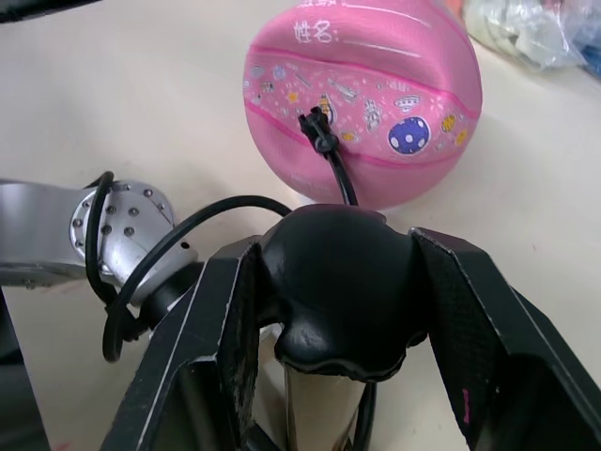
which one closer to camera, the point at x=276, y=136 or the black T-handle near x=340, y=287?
The black T-handle near x=340, y=287.
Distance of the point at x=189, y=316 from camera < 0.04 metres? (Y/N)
N.
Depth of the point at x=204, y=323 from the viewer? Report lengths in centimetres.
6.2 centimetres.
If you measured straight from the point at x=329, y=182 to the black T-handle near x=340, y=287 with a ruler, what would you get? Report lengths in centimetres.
20.3 centimetres.
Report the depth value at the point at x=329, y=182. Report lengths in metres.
0.277 metres.
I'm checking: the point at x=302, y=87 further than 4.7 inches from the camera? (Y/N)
Y.
